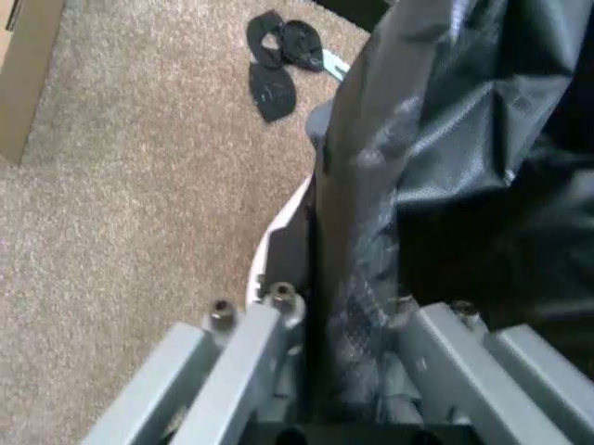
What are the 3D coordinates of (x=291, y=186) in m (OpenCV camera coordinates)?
(-0.003, -0.036, 0.374)

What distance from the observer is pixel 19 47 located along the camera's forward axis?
0.239 m

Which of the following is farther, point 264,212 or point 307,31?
point 307,31

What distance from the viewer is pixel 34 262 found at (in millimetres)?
255

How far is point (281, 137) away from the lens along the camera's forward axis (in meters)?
0.379

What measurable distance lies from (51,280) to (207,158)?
165mm

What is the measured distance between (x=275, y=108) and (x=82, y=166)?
21.4 cm

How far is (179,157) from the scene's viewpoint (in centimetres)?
32.2

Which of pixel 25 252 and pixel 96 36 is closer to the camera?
pixel 25 252

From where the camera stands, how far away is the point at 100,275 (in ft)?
0.899

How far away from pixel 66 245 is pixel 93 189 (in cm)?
4.4

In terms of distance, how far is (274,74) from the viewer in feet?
1.274

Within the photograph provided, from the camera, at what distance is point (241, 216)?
0.340m

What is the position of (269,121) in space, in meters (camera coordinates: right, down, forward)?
(-0.031, -0.096, 0.375)

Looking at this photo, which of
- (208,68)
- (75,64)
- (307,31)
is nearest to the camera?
(75,64)

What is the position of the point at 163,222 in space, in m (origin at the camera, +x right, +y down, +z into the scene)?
(-0.133, -0.002, 0.305)

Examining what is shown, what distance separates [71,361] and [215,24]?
0.308 m

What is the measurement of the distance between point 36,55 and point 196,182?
0.514 ft

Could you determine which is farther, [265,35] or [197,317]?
[265,35]

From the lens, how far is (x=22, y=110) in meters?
0.254

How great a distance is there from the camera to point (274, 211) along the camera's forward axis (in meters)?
0.359

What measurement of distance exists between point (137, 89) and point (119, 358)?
20.3 cm

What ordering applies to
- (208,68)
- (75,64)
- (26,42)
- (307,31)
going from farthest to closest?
(307,31), (208,68), (75,64), (26,42)
